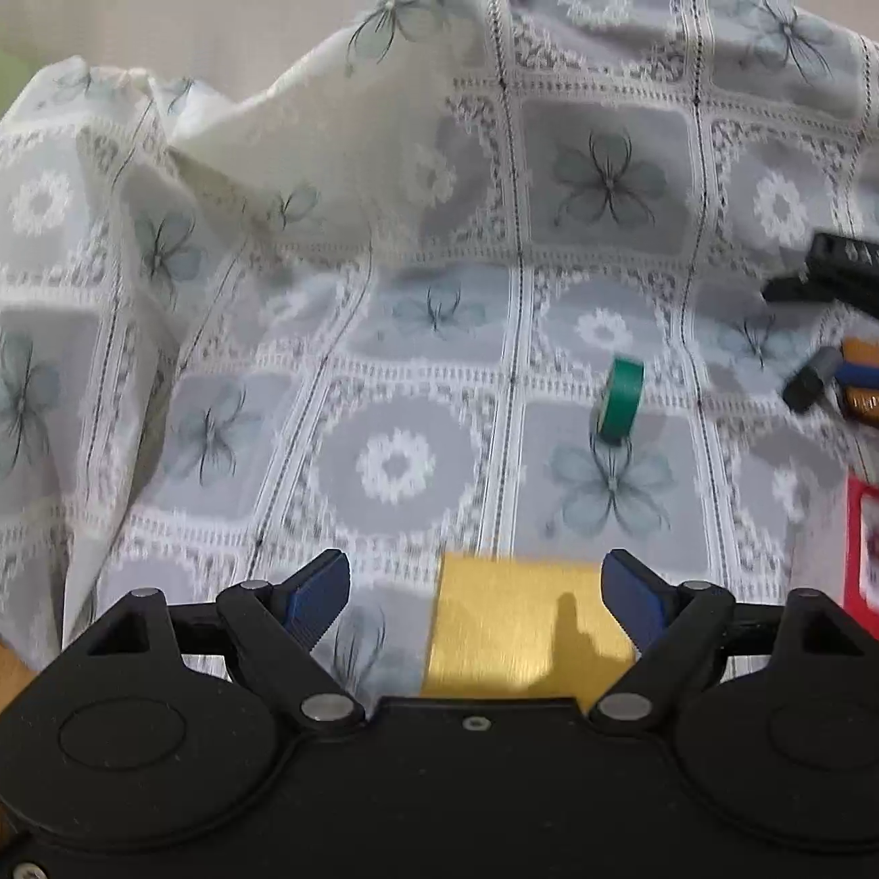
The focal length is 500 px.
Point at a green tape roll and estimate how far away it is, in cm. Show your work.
Location: (622, 392)
Edge pixels: (609, 443), (630, 359)
Size in pixels = sqrt((630 - 609)^2 + (443 - 359)^2) = 87 px
Actual size ≈ 5.0 cm
Depth = focal length * actual size / size in pixels = 500 * 5.0 / 87 = 28.7 cm
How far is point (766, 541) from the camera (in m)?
0.248
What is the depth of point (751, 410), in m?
0.308
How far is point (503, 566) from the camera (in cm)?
20.9
